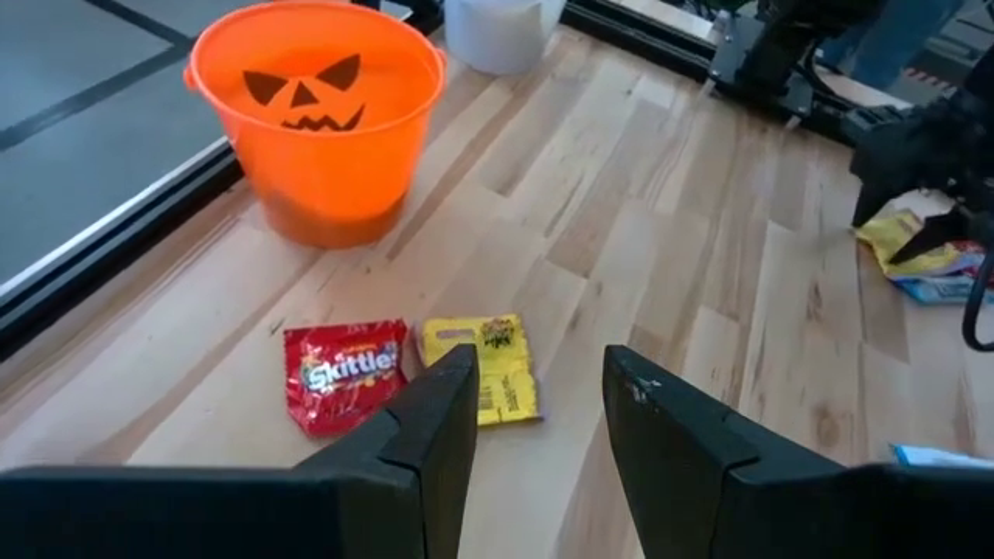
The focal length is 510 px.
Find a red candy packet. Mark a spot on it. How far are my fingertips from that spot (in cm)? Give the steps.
Where the fingertips would meet: pixel (546, 371), depth: about 11.0 cm
Red candy packet: pixel (344, 357), depth: about 30.8 cm
Forward = object depth - fingertip depth = 30.8 - 11.0 = 19.8 cm
Right of the fingertips: about -10.6 cm
Down from the fingertips: about 2.6 cm
Total distance = sqrt(forward^2 + right^2 + down^2) = sqrt(19.8^2 + (-10.6)^2 + 2.6^2) = 22.6 cm
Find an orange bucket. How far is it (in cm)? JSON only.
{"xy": [319, 75], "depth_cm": 37.9}
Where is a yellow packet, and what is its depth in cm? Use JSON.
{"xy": [494, 333], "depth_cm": 33.8}
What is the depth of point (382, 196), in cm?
34.2
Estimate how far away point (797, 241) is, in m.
0.47
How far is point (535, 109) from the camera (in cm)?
51.7
